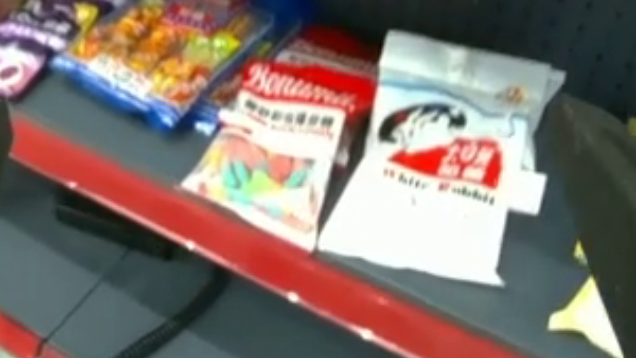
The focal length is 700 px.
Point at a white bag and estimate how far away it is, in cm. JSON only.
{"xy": [446, 155], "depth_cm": 56.8}
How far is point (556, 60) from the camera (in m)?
0.66
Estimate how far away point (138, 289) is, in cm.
100.4
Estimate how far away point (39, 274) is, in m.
1.03
